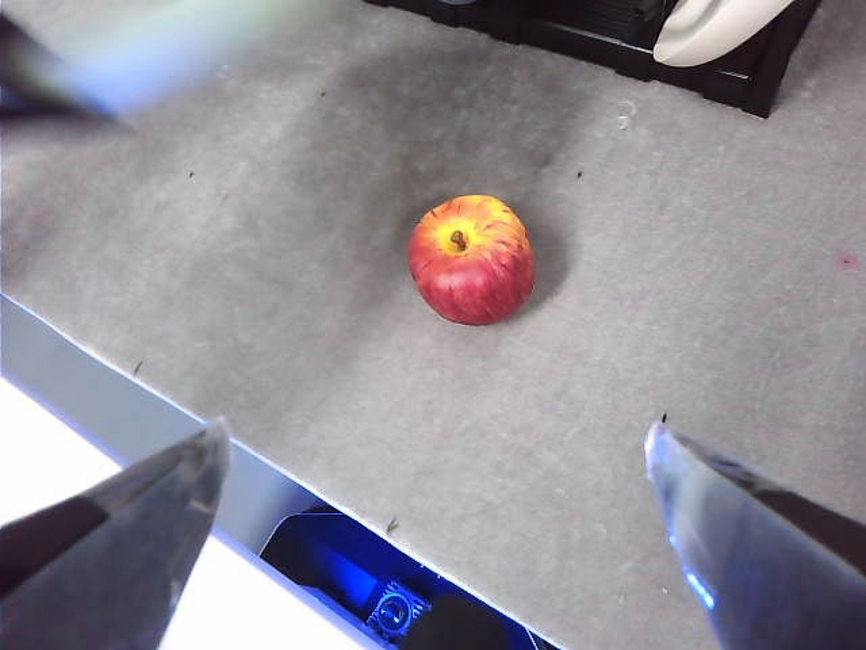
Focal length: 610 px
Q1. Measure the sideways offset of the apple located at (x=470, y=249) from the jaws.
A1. right 15 millimetres

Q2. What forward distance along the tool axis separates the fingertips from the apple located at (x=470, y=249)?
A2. 203 millimetres

